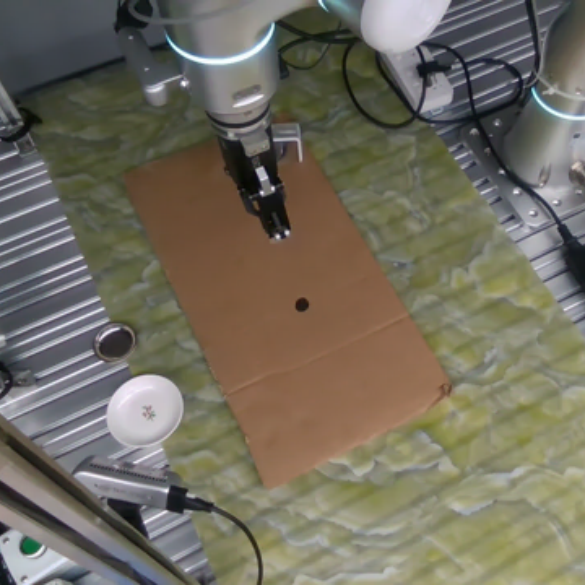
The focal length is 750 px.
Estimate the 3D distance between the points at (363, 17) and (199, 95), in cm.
20.4
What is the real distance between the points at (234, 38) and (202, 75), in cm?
6.3
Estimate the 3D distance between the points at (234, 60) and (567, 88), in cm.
53.5
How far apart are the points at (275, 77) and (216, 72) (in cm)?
6.7
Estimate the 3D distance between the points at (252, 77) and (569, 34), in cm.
47.3
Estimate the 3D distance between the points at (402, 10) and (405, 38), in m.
0.033
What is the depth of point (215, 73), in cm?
71.1
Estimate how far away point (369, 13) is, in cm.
62.6
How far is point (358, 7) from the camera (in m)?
0.630
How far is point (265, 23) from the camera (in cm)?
68.8
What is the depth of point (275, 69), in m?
0.747
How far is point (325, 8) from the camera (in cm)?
67.1
